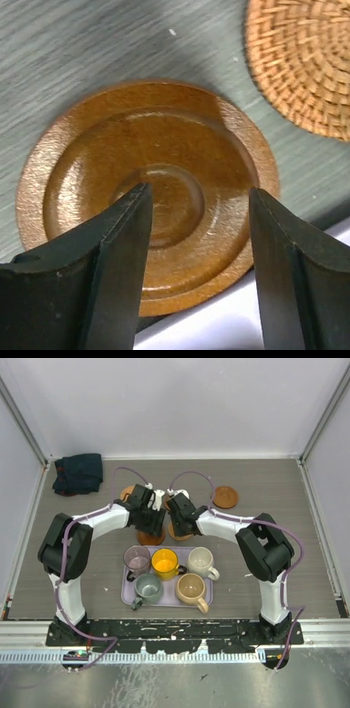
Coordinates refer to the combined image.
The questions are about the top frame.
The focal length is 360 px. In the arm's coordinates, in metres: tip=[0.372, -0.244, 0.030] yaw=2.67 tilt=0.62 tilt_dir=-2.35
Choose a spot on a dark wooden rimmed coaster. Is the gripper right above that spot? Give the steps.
Dark wooden rimmed coaster: at (150, 169)
Spot straight below the gripper: (196, 188)
Offset right in the image ≈ -0.020 m
Offset up in the image ≈ 0.010 m
Image right, in the arm's axes = (cos(yaw), sin(yaw)) = (cos(2.67), sin(2.67)) = (-0.891, 0.454)
Image up, in the arm's axes = (-sin(yaw), cos(yaw)) = (-0.454, -0.891)
Move = offset right × image right + offset up × image up = -0.020 × (-0.891, 0.454) + 0.010 × (-0.454, -0.891) = (0.013, -0.018) m
Goal = tip + move = (0.372, -0.244) + (0.013, -0.018) = (0.385, -0.262) m
Length of the move = √(0.013² + (-0.018)²) = 0.022 m
Lined up (within 0.02 m)? 0.022 ≥ 0.02, so no
